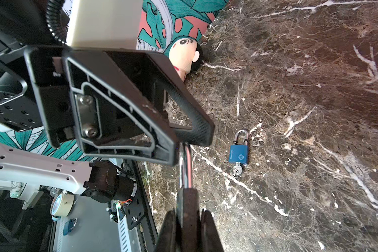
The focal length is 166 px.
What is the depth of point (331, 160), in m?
0.252
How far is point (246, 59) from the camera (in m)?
0.445
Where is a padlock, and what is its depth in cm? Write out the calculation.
Pixel: (187, 235)
Edges: (176, 201), (199, 201)
Apparent size = 199 − 176 = 23 px
Actual size ≈ 1.1 cm
Distance = focal length × actual size / apparent size = 166 × 1.1 / 23 = 7.9 cm
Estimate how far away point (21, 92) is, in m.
0.172
